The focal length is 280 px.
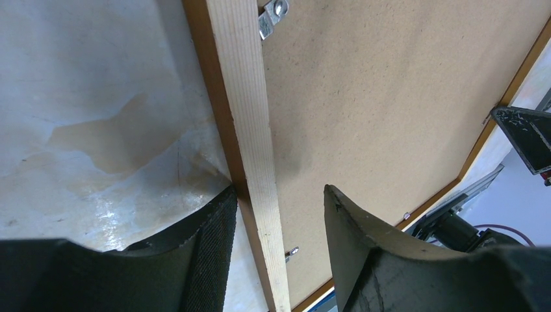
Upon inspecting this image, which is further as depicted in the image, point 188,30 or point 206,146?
point 206,146

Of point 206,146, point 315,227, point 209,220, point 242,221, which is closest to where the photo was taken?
point 209,220

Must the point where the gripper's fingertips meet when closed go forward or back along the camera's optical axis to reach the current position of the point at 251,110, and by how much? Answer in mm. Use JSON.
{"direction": "back", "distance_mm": 38}

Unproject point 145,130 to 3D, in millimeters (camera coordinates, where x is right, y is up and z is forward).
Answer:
(-49, 9, 103)

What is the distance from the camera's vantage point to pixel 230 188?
0.455 feet

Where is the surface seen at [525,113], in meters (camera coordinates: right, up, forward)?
(0.262, 0.046, 0.297)

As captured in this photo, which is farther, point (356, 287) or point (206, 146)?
point (206, 146)

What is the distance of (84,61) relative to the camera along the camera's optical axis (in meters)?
0.080

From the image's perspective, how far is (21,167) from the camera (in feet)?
0.282

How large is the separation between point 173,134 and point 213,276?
5.5 centimetres

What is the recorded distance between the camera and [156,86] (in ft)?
0.314

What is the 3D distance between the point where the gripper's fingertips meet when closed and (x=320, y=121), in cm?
4.4

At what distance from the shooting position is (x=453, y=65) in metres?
0.212

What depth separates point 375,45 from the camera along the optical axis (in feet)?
0.476

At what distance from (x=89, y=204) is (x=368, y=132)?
0.535 feet

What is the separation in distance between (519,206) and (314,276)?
70.5 cm

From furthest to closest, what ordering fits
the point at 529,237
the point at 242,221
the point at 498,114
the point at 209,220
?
1. the point at 529,237
2. the point at 498,114
3. the point at 242,221
4. the point at 209,220

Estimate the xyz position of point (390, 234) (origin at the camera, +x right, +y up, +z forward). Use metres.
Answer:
(0.034, -0.024, 0.085)

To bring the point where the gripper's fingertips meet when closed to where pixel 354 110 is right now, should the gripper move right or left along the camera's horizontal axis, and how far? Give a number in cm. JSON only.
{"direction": "right", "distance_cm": 4.5}

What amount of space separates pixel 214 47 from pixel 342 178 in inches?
5.80

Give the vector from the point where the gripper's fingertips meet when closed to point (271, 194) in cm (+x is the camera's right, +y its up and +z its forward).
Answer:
(-0.4, -0.1, 0.2)

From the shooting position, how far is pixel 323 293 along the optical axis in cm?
32.7

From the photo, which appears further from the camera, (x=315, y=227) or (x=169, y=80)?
(x=315, y=227)

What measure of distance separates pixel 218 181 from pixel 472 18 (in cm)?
20.0

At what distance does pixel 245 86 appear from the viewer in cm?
10.3

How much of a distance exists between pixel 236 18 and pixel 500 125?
34.8 cm

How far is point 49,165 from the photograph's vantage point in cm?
9.0
